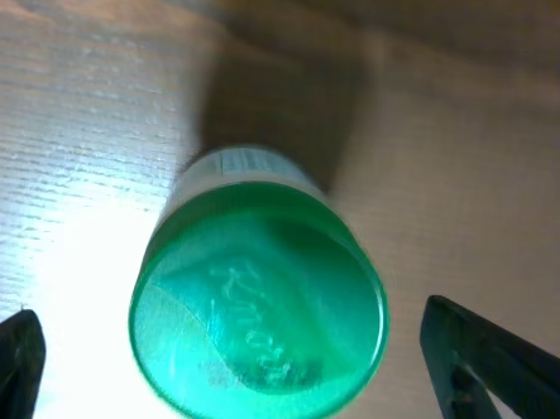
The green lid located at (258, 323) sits 0.9 centimetres from the gripper's fingertips.
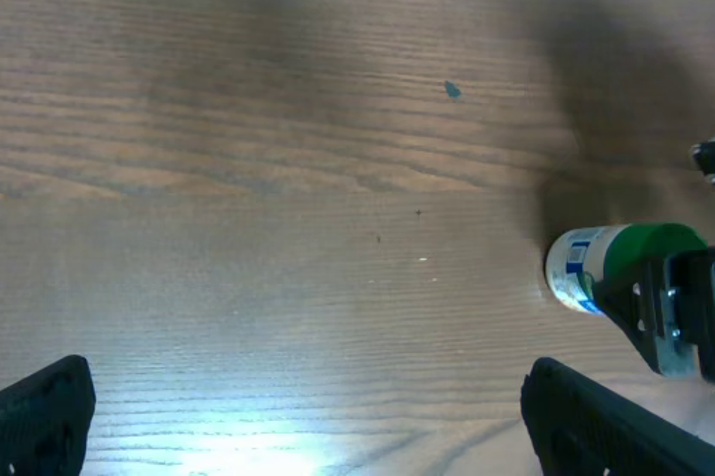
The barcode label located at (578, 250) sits 31.5 centimetres from the gripper's fingertips.
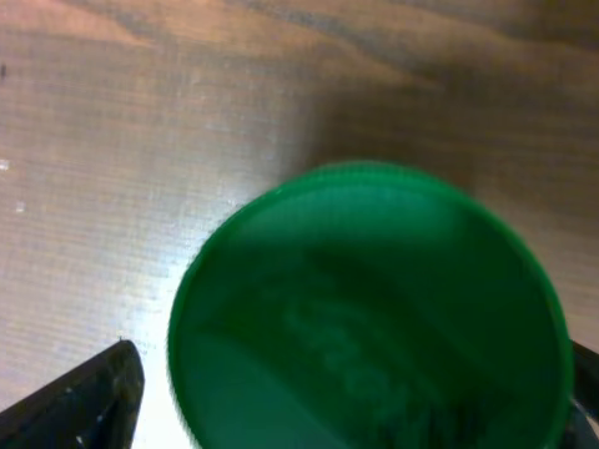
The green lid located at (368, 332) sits 3.1 centimetres from the gripper's fingertips.
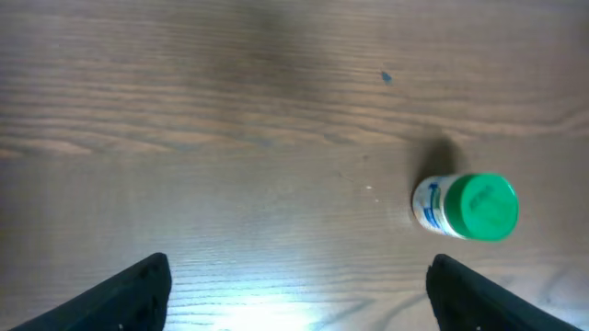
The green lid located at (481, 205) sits 25.4 centimetres from the gripper's fingertips.
